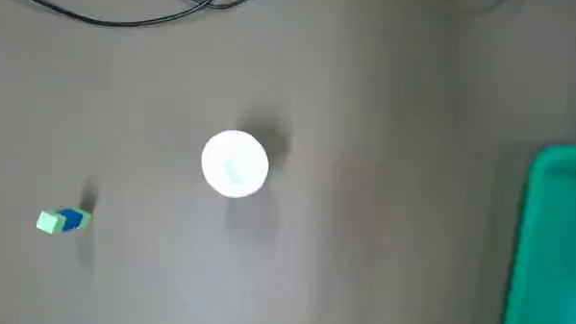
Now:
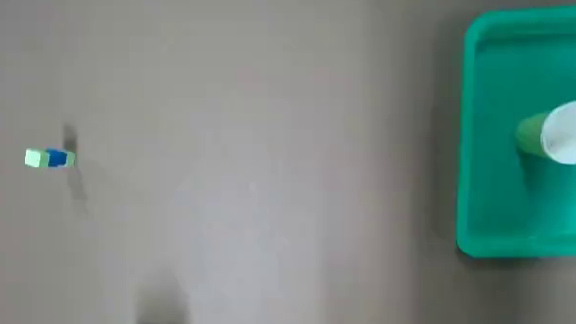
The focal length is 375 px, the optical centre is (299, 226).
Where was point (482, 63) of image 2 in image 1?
[544, 191]
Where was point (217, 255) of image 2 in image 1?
out of view
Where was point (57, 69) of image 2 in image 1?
[90, 123]
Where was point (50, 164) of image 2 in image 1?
[64, 229]
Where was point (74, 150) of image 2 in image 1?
[91, 211]
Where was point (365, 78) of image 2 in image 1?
[425, 187]
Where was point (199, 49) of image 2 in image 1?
[254, 129]
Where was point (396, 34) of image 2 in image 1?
[463, 148]
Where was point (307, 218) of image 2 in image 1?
[340, 322]
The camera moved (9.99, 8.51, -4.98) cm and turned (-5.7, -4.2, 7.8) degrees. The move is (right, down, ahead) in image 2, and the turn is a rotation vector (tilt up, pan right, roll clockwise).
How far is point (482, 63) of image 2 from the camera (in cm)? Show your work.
In image 1: (544, 191)
Lens distortion: small
Without the rotation = (544, 191) rotated by (5.7, 4.2, -7.8) degrees = (580, 112)
Shift in x = 580 - 482 = 98 px
Pixels from centre = 580 - 299 = 281 px
Depth = (focal length * move right - pixels from centre * move ahead) / shift = (375 * 9.99 - 281 * (-4.98)) / 98 = (3746.25 - (-1399.38)) / 98 = 5145.63 / 98 = 52.5 cm
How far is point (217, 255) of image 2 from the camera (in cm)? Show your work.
In image 1: out of view, so can't triangulate
Estimated depth: about 60.9 cm
